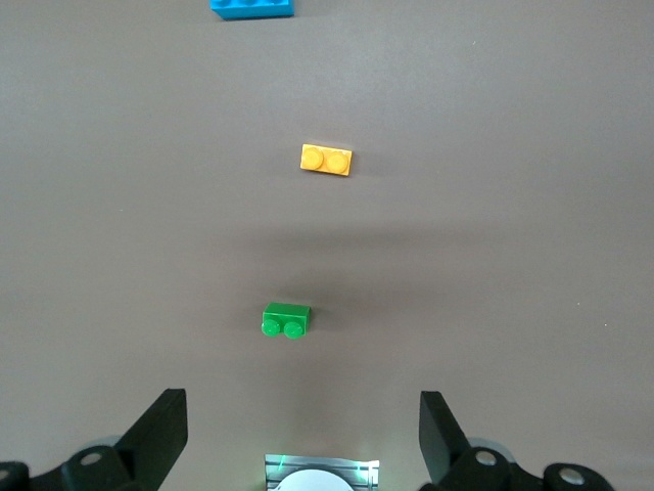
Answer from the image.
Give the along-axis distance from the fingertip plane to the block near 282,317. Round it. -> 39 cm
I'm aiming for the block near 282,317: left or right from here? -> left
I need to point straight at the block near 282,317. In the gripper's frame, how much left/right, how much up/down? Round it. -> left by 6 cm, down by 7 cm
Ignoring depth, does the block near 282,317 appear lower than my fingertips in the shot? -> no
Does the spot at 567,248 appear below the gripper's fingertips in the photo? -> no
